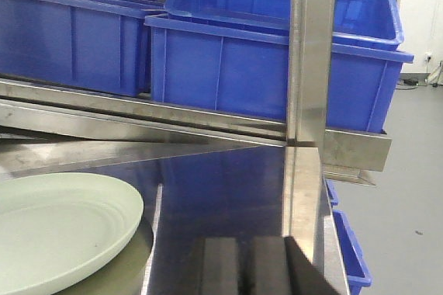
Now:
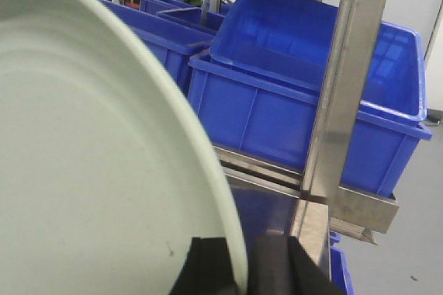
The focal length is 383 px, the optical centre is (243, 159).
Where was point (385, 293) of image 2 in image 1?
[393, 252]
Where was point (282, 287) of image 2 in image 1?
on the gripper
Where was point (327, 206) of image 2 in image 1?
[316, 149]
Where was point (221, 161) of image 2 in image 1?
[198, 125]
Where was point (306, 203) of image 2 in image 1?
[295, 149]
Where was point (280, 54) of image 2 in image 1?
[244, 13]
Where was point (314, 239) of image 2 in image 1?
[308, 178]
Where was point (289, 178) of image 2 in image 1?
[273, 131]
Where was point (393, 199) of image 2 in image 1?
[385, 134]
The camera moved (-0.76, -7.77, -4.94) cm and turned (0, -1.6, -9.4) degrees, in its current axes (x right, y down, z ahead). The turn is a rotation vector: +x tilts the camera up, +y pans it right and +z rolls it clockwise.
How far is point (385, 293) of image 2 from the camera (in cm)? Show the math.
Match in image 1: (393, 252)
Lens distortion: small
Corrected for the turn = (393, 252) rotated by (0, 1.6, 9.4) degrees = (388, 277)
Parallax in y = 277 - 293 = -16 px
Pixels from centre = 277 - 159 = 118 px
Depth = (focal length × move down - pixels from centre × move ahead) / parallax = (383 × (-7.77) - 118 × (-4.94)) / (-16) = (-2975.91 - (-582.92)) / (-16) = -2392.99 / (-16) = 149.6 cm
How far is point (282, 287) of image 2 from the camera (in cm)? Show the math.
Match in image 1: it moves with the camera, so can't triangulate
Depth by eye ≈ 9.1 cm
